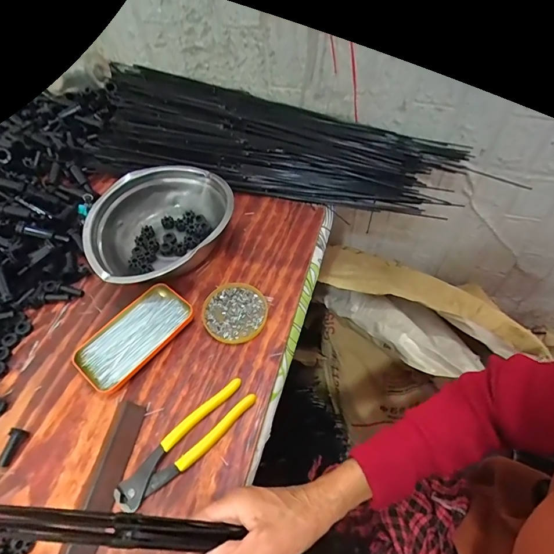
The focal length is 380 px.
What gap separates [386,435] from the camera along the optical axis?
0.373 meters

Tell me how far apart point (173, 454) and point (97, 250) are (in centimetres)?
28.3

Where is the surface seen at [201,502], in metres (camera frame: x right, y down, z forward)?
(-0.076, 0.225, 0.382)

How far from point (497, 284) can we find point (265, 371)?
0.754 metres

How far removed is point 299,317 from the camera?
1.734 feet

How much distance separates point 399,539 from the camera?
453 mm

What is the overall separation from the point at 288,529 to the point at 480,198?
2.278 feet

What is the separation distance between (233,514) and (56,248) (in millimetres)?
442

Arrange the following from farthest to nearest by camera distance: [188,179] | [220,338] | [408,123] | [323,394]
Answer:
[323,394]
[408,123]
[188,179]
[220,338]

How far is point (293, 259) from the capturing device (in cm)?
55.2

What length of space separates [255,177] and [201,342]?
30.2 cm

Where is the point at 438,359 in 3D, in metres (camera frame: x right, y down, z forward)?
(0.268, 0.137, 0.632)

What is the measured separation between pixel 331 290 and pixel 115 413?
504 mm

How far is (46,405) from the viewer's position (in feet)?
1.460

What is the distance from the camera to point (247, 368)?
0.463 meters

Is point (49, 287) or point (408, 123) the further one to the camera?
point (408, 123)

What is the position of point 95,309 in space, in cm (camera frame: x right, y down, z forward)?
(-24.7, 4.4, 51.9)

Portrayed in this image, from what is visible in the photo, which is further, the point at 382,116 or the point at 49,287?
the point at 382,116

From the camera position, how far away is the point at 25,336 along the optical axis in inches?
19.57

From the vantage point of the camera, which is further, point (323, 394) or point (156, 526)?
point (323, 394)

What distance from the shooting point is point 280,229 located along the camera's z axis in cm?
58.9

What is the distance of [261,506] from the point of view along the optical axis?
1.112 ft

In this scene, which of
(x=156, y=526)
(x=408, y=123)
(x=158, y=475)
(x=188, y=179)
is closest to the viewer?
(x=156, y=526)
